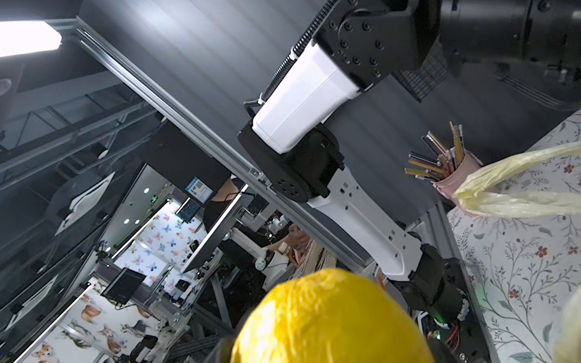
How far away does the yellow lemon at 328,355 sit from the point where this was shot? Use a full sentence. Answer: The camera sees the yellow lemon at 328,355 at a depth of 2.7 in.
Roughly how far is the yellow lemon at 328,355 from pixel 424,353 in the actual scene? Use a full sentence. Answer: The distance of the yellow lemon at 328,355 from pixel 424,353 is about 0.9 in.
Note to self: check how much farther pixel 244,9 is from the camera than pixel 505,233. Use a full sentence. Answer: Pixel 244,9 sits deeper in the scene than pixel 505,233, by 6.2 in.
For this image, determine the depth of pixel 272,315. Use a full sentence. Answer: Pixel 272,315 appears at a camera distance of 3.2 in.
